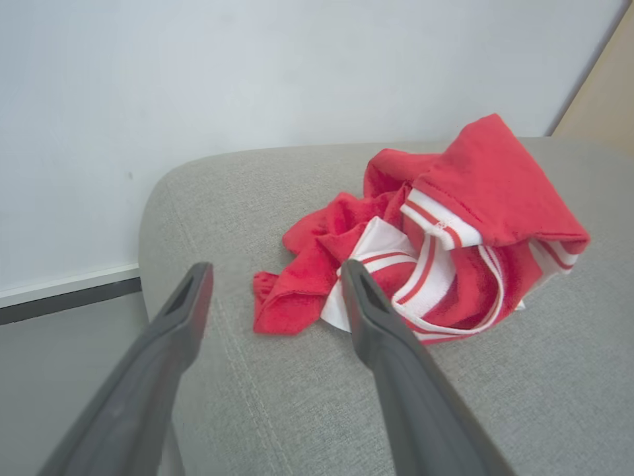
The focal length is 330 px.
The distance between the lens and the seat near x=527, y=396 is 188 millimetres.
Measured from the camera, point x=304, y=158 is 397 millimetres away.
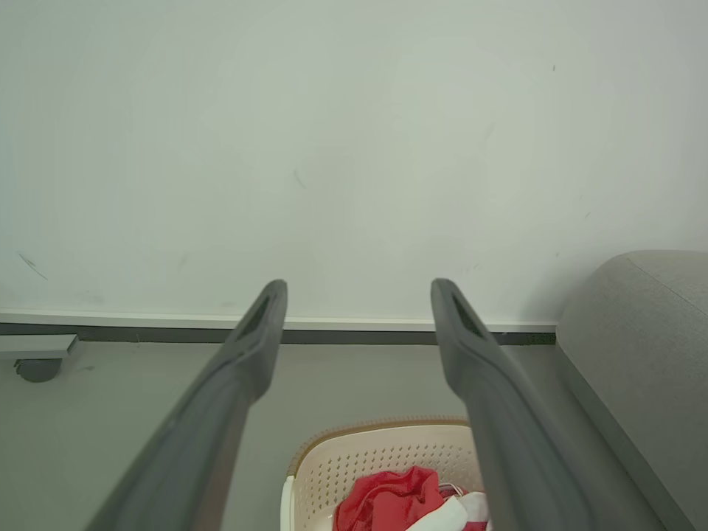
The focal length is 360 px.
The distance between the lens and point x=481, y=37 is 509 millimetres.
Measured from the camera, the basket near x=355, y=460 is 482 millimetres away.
